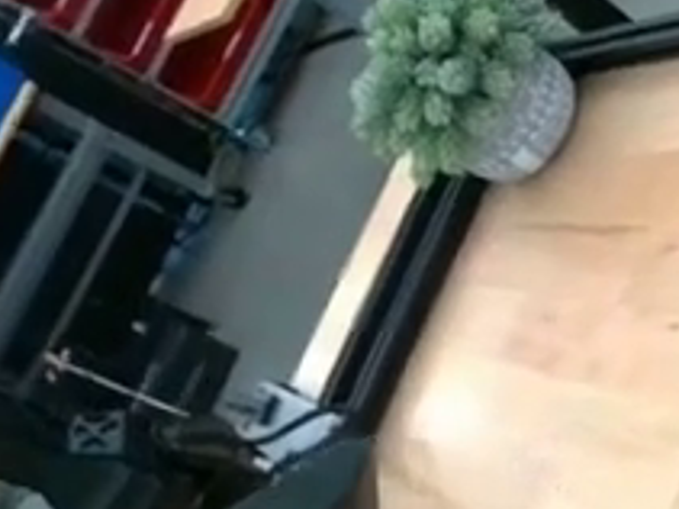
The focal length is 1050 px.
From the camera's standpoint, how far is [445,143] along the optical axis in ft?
2.116

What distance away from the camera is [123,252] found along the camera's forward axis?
4.282 m

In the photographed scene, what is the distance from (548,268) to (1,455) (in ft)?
1.114

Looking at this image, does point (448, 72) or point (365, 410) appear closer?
point (448, 72)

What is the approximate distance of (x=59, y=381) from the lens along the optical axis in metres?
4.002

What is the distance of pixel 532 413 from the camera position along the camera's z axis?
57.1cm

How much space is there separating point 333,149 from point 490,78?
3.145 meters

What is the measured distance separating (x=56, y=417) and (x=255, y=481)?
0.435 feet

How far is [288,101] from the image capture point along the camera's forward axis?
14.906 feet

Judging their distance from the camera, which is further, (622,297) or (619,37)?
(619,37)

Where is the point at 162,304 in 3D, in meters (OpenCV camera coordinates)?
(-0.645, 0.192, 4.075)

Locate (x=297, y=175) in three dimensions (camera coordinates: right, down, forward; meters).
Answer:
(-0.138, -0.291, 3.983)

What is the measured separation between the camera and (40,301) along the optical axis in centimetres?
419.6

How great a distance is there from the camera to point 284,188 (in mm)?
4017

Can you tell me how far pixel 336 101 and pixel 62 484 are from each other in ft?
11.188

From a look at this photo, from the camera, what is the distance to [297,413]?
782 millimetres

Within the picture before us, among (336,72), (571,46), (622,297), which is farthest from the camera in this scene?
(336,72)

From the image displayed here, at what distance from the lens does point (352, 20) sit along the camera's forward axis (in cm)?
296.5

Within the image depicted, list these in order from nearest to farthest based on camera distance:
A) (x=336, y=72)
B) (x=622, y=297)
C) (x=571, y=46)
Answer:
(x=622, y=297) → (x=571, y=46) → (x=336, y=72)

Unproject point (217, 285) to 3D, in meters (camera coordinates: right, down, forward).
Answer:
(-0.453, 0.122, 4.160)

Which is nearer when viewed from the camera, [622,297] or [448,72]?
[622,297]

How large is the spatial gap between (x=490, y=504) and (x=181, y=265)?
4.010 metres

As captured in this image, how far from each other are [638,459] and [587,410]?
54 millimetres
